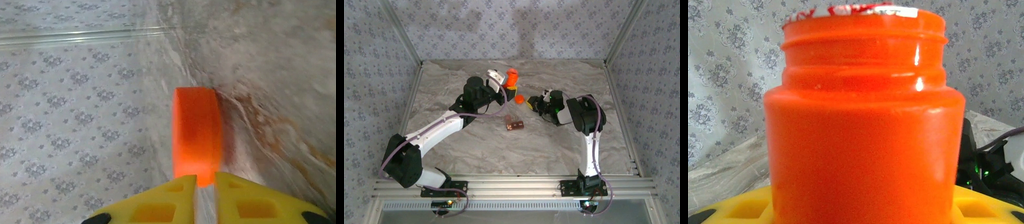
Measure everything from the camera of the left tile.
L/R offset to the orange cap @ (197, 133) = 0.4 cm to the left.
